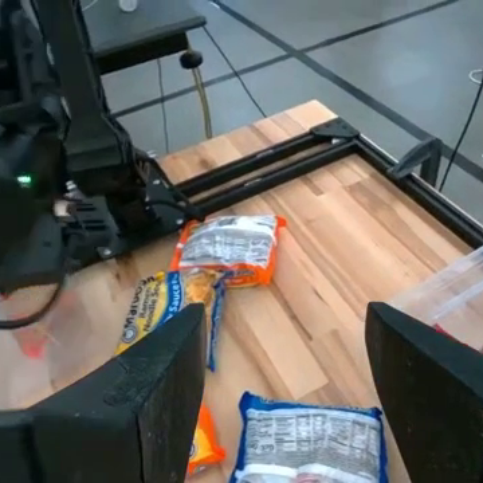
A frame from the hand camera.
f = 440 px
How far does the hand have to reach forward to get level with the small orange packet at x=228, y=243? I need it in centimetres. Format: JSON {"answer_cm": 42.5}
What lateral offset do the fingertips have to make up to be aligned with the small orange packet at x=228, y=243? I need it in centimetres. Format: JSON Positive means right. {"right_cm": -3.8}
